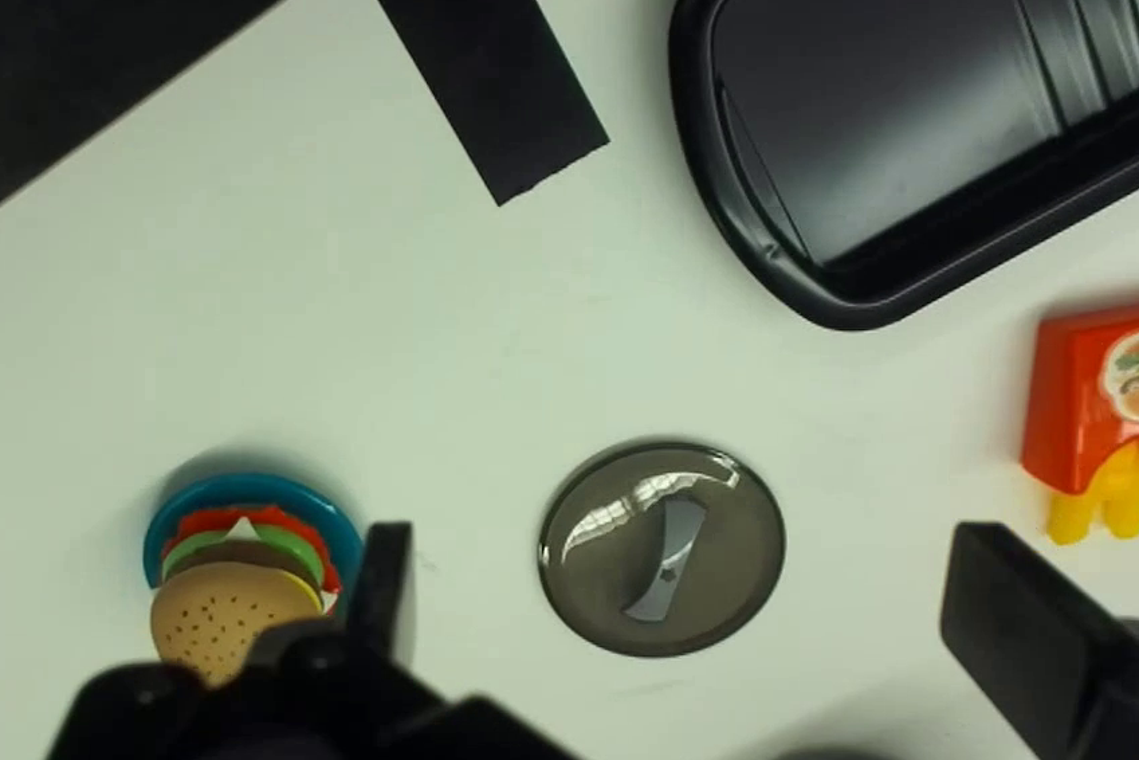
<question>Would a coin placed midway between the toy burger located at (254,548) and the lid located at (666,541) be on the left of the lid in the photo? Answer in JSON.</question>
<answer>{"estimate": "yes"}</answer>
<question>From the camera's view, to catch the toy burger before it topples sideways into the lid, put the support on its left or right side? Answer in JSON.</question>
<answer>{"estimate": "right"}</answer>
